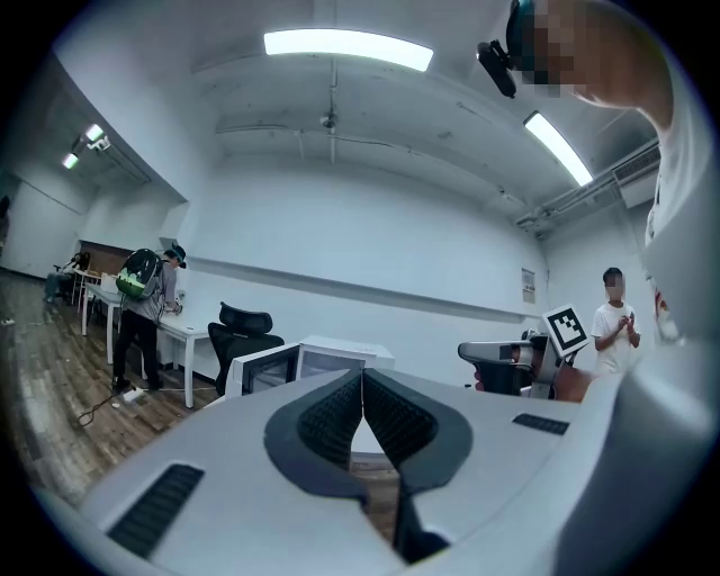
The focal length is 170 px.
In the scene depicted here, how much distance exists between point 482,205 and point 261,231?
314.3 cm

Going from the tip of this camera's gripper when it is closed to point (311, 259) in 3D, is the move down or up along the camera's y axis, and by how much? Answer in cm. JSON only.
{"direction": "up", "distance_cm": 34.6}

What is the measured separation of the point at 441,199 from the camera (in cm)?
208.6

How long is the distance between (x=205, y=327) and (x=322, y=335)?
1446 millimetres

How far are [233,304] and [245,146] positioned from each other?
86.15 inches

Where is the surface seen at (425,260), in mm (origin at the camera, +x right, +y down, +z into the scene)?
(764, -311, 1900)

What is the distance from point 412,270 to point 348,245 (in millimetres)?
764

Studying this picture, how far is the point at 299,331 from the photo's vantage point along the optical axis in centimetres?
174.5

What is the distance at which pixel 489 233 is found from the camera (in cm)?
212.0

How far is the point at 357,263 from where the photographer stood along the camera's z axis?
1.79m

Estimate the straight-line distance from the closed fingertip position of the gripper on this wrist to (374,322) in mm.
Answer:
1788

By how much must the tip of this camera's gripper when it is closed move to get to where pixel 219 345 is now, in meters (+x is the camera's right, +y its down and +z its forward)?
(-0.919, 0.331, 0.776)

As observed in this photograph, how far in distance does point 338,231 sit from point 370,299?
0.85 metres

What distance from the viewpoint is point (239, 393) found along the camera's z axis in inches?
13.15

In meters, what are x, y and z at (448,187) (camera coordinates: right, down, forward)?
(1.272, -1.447, 2.095)

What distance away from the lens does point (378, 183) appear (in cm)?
199.0

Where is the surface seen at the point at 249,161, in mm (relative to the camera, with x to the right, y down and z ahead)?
(-1575, -1783, 1824)

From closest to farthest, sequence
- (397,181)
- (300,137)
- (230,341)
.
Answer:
(230,341) → (300,137) → (397,181)

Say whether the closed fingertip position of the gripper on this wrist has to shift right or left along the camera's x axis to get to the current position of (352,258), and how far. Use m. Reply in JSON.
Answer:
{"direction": "left", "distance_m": 0.091}

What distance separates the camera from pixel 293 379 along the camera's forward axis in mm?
649

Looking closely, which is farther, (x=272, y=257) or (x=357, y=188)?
(x=357, y=188)

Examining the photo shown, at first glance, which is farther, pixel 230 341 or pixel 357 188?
pixel 357 188

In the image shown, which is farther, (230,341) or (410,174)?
(410,174)

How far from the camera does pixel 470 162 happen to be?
5.658 ft

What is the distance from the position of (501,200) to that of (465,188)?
26.02 inches

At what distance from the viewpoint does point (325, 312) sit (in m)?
1.81

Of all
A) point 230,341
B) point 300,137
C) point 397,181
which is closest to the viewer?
point 230,341
